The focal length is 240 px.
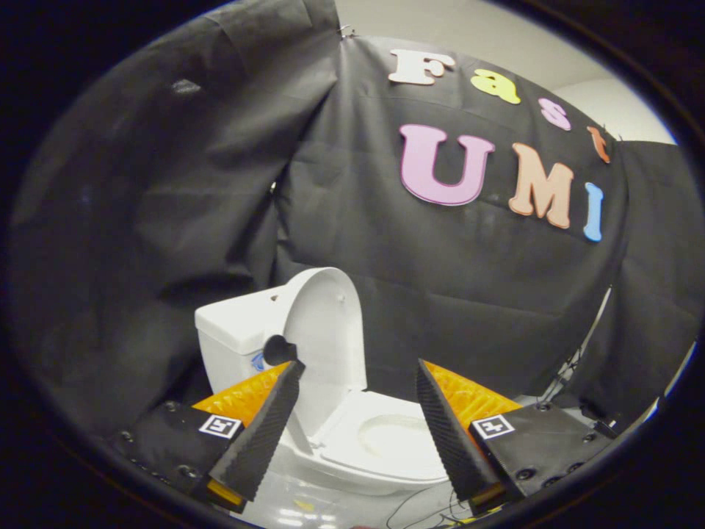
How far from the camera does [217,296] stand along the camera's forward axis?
1.594 ft

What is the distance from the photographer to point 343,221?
76.0 centimetres

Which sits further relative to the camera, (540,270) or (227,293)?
(540,270)

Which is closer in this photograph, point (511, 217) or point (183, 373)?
point (183, 373)

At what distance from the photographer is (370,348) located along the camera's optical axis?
82.1 centimetres

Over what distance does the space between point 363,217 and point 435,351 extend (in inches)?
23.63

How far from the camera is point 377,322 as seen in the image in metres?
0.801

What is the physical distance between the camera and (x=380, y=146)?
70.8 centimetres

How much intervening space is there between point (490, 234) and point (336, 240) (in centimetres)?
50.9

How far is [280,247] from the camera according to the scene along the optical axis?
76.7 centimetres

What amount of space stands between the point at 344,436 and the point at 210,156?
2.597ft

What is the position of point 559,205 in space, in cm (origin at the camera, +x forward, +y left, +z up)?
(62.8, -77.5, 27.1)

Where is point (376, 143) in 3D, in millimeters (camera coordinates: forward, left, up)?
(708, -74, 464)

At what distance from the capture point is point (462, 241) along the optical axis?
71.5 cm

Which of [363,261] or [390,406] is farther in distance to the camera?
[363,261]

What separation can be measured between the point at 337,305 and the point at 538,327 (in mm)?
825

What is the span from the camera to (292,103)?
0.557m
